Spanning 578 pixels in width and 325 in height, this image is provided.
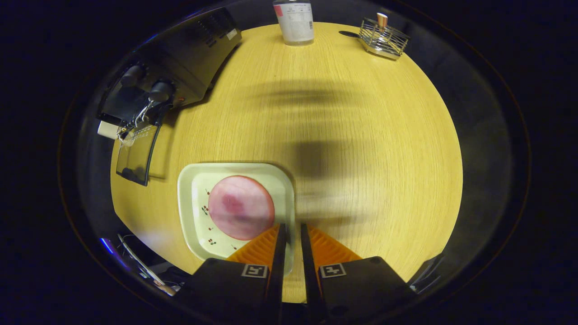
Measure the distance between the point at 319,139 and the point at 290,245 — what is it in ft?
0.45

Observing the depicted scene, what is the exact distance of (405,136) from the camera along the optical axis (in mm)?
139

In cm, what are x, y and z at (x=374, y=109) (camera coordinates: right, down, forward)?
(9.9, -8.3, 14.7)

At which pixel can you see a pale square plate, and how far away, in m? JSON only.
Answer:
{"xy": [189, 198], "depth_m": 0.167}

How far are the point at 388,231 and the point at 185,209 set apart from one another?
0.27 metres

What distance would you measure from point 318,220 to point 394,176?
0.340 ft

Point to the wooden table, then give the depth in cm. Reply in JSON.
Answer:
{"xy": [361, 136], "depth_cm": 14.9}

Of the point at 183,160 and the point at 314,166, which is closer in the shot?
the point at 314,166

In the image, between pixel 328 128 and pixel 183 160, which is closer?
pixel 328 128

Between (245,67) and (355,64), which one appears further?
(245,67)

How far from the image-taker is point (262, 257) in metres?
0.08

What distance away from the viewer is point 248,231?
0.506 feet

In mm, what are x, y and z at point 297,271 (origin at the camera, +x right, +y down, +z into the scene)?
(5, 153, 147)

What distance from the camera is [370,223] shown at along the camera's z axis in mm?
140

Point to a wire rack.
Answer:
(384, 39)

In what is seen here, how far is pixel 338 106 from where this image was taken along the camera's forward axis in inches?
6.09

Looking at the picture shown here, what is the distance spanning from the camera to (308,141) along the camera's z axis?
15.8 cm

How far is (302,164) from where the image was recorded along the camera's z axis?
0.16m

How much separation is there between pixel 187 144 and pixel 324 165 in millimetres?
206

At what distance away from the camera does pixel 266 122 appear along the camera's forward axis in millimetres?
167

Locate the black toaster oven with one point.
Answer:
(189, 58)

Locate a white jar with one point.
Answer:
(294, 21)
